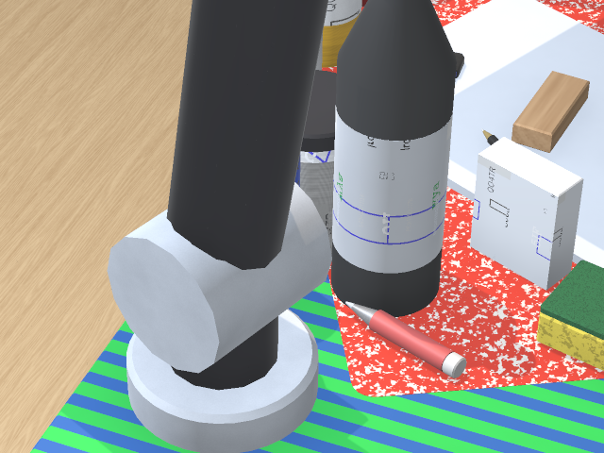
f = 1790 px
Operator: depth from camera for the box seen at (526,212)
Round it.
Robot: 1.2 m.
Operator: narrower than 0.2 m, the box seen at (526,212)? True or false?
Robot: True.
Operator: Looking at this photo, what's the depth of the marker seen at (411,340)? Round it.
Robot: 1.2 m.
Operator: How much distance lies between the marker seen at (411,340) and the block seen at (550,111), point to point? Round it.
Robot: 0.3 m.
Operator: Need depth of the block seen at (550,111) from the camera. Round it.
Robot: 1.4 m.
